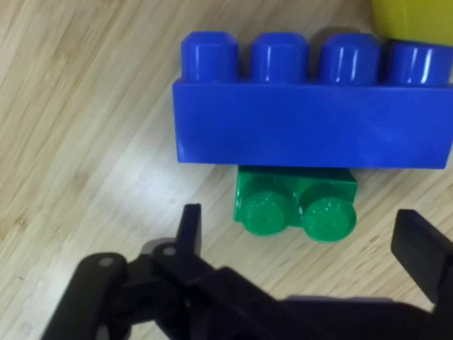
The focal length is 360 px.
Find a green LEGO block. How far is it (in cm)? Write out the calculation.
Position in the image: (288, 197)
Edges: (234, 202), (352, 206)
Span in the image = sqrt((352 - 234)^2 + (206 - 202)^2) = 118 px
True span ≈ 5.7 cm
Distance from the camera = focal length * true span / span in the image = 360 * 5.7 / 118 = 17.4 cm
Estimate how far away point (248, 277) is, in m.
0.230
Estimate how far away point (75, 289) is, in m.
0.095
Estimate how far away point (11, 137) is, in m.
0.195
